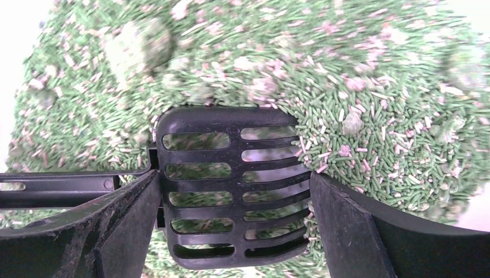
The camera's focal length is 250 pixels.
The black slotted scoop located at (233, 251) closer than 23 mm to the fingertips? no
